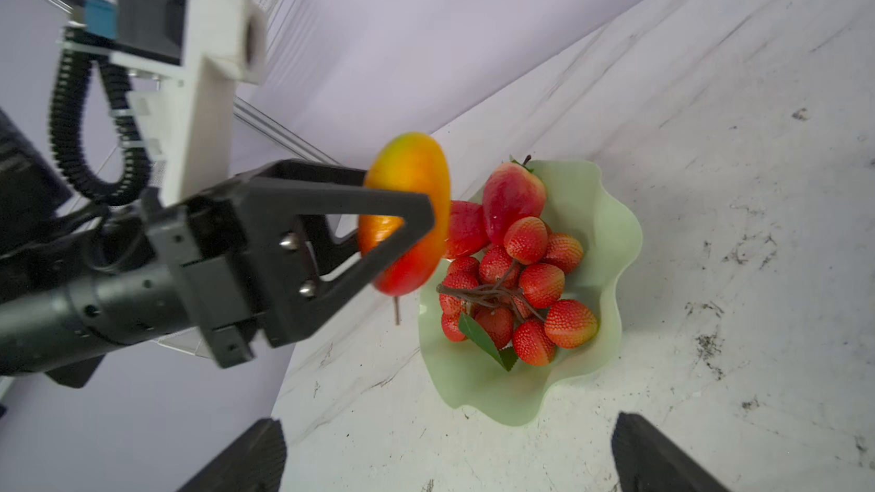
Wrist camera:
Prompt: Locate a strawberry and estimate the distance from the camera (centimetres). Don't guess: give "absent" if it isn't shown.
Response: column 527, row 240, 29 cm

Prompt: At which pixel can you see a red-yellow oblong fruit, and how far away, in centimetres? Don't guess: give "absent" if it isn't shown.
Response: column 410, row 184, 17 cm

